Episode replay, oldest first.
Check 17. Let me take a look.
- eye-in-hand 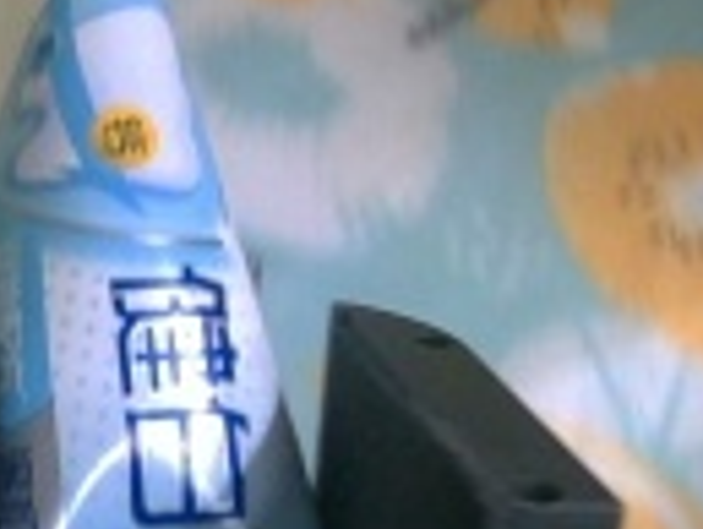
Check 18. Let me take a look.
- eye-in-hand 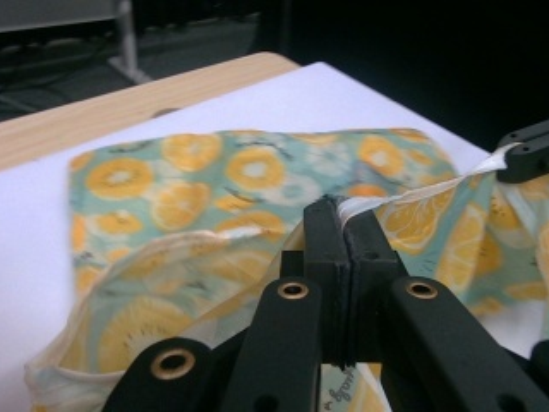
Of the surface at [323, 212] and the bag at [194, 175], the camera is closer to the surface at [323, 212].
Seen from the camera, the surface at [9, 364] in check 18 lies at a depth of 21 centimeters.
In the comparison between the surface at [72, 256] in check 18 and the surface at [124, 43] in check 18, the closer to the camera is the surface at [72, 256] in check 18.
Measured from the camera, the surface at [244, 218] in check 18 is 28 centimeters away.
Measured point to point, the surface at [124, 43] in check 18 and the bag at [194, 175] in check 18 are 160 centimeters apart.
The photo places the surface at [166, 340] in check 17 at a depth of 9 centimeters.
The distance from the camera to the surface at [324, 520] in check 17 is 10 centimeters.
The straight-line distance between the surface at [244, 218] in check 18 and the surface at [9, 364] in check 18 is 16 centimeters.
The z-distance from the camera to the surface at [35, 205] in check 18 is 29 centimeters.
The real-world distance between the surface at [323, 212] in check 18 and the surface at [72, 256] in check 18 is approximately 21 centimeters.
